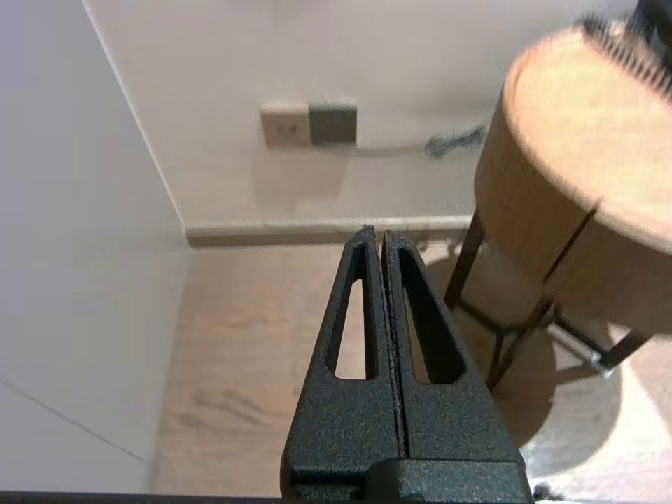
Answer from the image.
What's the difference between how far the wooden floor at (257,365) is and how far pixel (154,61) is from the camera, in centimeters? 22.9cm
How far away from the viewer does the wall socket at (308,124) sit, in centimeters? 83.8cm
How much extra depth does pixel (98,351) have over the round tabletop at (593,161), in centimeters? 19.7cm
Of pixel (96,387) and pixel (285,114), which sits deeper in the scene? pixel (285,114)
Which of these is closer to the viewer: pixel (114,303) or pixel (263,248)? pixel (114,303)
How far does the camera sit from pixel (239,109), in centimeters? 81.1cm
